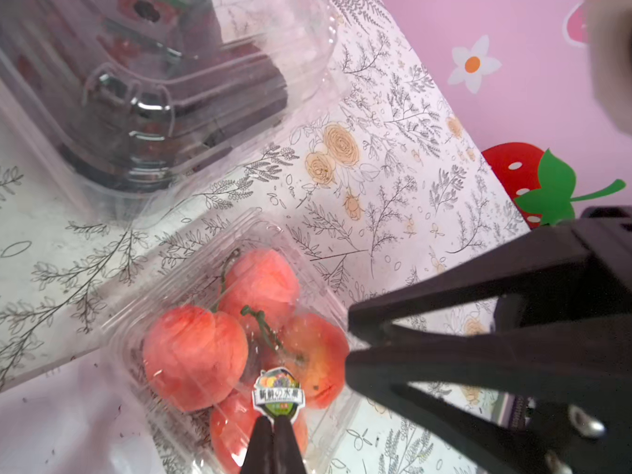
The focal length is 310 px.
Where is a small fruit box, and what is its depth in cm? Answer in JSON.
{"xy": [238, 328], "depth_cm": 12.9}
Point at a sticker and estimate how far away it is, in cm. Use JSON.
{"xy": [278, 396], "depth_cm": 11.2}
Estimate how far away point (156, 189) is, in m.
0.11
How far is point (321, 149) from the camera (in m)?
0.25
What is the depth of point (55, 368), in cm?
12.3
